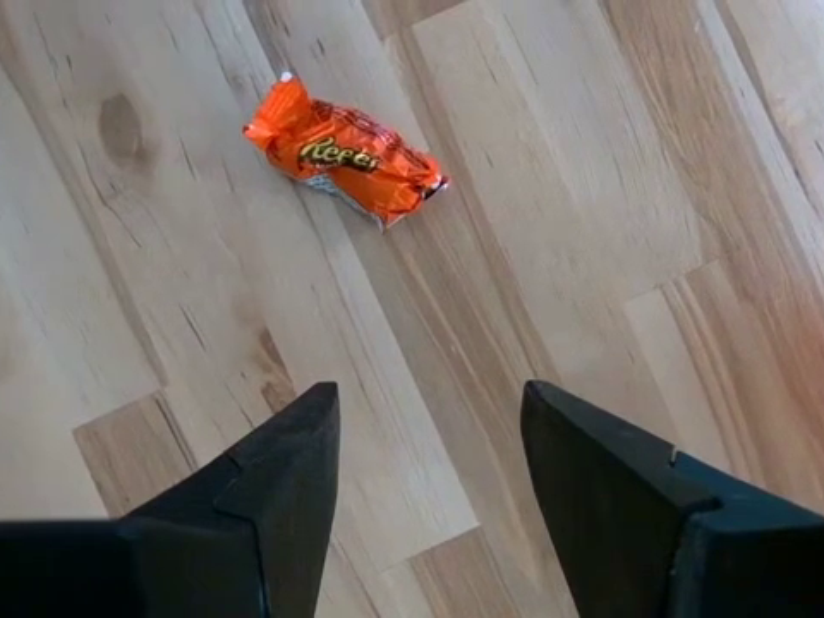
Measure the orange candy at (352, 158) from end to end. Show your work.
True size ≈ 7.0 cm
Endpoints: (259, 107), (425, 198)
Apparent size = √((425 − 259)² + (198 − 107)²) = 189 px
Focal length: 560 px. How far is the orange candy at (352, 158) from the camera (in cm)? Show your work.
Depth = focal length × true size ÷ apparent size = 560 × 7.0 ÷ 189 = 20.7 cm
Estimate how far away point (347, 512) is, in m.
0.219
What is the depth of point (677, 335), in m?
0.223
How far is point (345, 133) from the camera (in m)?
0.205
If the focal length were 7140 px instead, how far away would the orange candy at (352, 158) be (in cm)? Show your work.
Depth = focal length × true size ÷ apparent size = 7140 × 7.0 ÷ 189 = 264.4 cm
